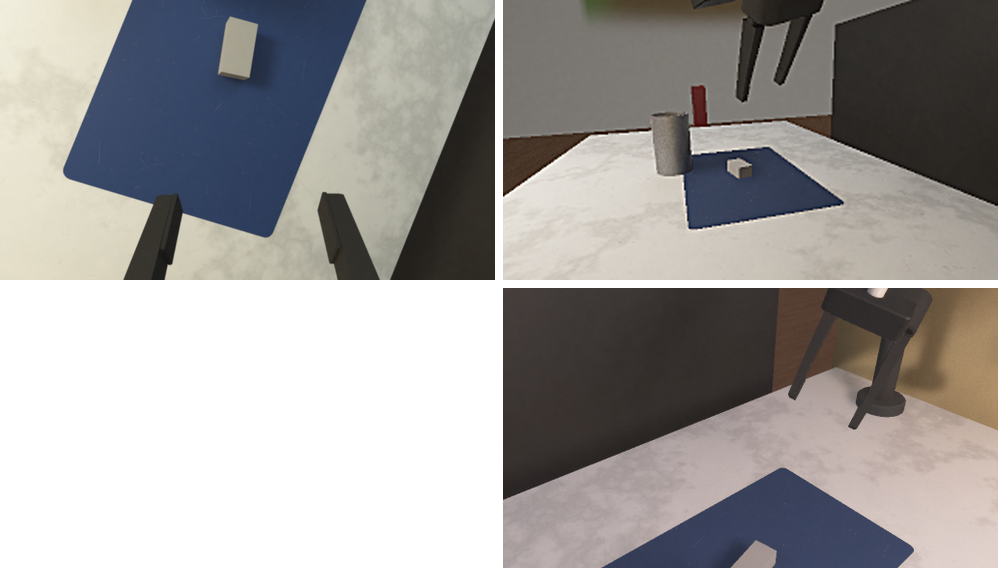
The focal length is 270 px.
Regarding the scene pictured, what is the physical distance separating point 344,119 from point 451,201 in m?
0.383

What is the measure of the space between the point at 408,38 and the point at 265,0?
184 mm

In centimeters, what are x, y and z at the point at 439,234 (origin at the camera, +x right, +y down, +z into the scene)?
(37.1, 18.4, 52.3)

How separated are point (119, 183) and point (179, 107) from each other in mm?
91

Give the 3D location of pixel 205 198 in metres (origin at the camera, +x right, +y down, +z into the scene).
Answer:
(-0.044, 0.061, 0.280)

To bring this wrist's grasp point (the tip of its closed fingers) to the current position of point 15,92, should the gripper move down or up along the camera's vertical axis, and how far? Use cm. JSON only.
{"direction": "up", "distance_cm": 6.9}

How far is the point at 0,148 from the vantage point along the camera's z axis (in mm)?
229

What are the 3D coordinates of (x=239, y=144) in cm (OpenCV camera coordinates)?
(-0.8, 0.5, 28.4)

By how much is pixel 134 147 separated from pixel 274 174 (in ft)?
0.480

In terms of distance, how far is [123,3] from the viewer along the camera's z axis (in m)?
0.243

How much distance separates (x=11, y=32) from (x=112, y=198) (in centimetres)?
16.4

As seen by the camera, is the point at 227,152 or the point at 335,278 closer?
the point at 227,152

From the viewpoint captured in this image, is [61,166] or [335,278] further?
[335,278]

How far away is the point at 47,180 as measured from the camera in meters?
0.241

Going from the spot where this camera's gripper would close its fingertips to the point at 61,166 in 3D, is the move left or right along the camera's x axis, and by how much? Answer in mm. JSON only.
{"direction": "left", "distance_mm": 168}

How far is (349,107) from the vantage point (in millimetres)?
315

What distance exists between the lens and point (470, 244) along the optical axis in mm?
471

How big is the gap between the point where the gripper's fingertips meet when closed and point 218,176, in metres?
0.161

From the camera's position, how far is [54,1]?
9.03 inches

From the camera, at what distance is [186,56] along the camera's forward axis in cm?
26.1

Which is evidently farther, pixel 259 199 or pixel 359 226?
pixel 359 226

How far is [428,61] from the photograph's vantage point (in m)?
0.338

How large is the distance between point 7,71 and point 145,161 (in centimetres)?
13.3

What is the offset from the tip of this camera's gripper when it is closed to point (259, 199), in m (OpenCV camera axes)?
(0.013, 0.037, 0.172)

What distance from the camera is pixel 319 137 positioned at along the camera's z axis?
308 mm
